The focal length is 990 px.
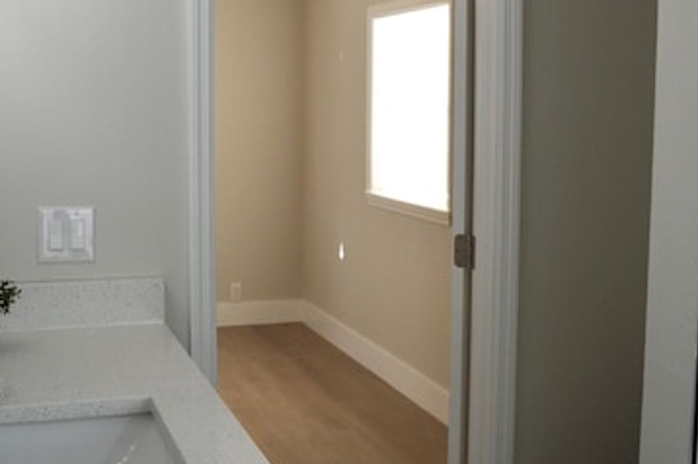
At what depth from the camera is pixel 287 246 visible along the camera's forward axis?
275 inches

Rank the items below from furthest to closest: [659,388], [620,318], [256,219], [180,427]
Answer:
[256,219], [620,318], [659,388], [180,427]

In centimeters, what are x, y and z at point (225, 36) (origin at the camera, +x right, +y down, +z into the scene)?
(-85, -134, 667)

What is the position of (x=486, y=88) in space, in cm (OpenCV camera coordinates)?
(37, -39, 267)

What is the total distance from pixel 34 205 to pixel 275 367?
365 cm

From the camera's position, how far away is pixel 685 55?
6.17ft

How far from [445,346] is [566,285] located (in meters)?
2.20

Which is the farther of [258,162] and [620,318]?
[258,162]

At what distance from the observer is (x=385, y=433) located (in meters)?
4.71

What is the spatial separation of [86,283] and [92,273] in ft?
0.12

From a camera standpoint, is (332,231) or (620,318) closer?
(620,318)

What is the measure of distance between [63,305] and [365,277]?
3734mm

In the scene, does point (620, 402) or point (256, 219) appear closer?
point (620, 402)

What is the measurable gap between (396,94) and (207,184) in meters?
3.30

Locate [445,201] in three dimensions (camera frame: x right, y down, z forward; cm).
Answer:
(48, -15, 499)

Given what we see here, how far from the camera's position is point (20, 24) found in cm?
221

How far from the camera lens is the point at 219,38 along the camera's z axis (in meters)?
6.68

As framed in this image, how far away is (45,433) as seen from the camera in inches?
68.7

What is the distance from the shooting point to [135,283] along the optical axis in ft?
7.68

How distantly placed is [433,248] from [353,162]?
3.96 ft

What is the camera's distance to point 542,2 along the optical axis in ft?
8.77

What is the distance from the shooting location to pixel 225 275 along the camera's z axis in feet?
22.5

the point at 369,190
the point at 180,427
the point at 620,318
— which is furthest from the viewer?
the point at 369,190
